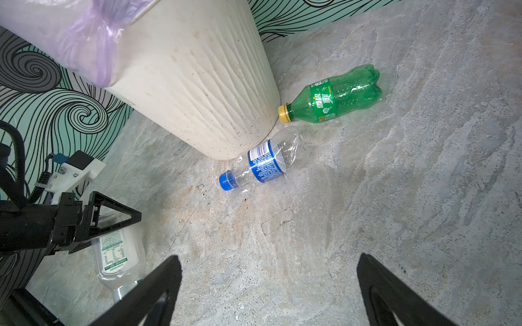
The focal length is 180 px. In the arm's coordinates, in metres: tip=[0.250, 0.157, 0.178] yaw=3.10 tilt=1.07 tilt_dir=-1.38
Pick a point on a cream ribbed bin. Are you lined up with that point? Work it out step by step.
Cream ribbed bin: pixel (197, 84)
Spot straight below the gripper: (319, 275)
Gap right in the picture ≈ -0.096 m
Gap up in the picture ≈ 0.190 m
Picture right, in the arm's axes = (cos(yaw), sin(yaw)) = (cos(3.10), sin(3.10)) = (-0.999, 0.042)
Picture up, in the arm's axes = (-sin(yaw), cos(yaw)) = (-0.042, -0.999)
Move = gap right × picture right + gap up × picture up = -0.096 × (-0.999, 0.042) + 0.190 × (-0.042, -0.999) = (0.088, -0.194) m
Target = tip + move = (0.250, 0.157) + (0.088, -0.194) = (0.338, -0.037) m
Length of the move = √(0.088² + (-0.194)²) = 0.213 m
Lined up (within 0.02 m)? 0.213 ≥ 0.02, so no
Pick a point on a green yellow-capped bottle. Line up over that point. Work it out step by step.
Green yellow-capped bottle: pixel (333, 99)
Spot straight below the gripper: (319, 275)
Gap right in the picture ≈ 0.061 m
Gap up in the picture ≈ 0.215 m
Picture right, in the arm's axes = (cos(yaw), sin(yaw)) = (cos(3.10), sin(3.10)) = (-0.999, 0.042)
Picture up, in the arm's axes = (-sin(yaw), cos(yaw)) = (-0.042, -0.999)
Move = gap right × picture right + gap up × picture up = 0.061 × (-0.999, 0.042) + 0.215 × (-0.042, -0.999) = (-0.070, -0.212) m
Target = tip + move = (0.250, 0.157) + (-0.070, -0.212) = (0.180, -0.055) m
Length of the move = √((-0.070)² + (-0.212)²) = 0.223 m
Lined up before moving (within 0.02 m)? 0.223 ≥ 0.02, so no
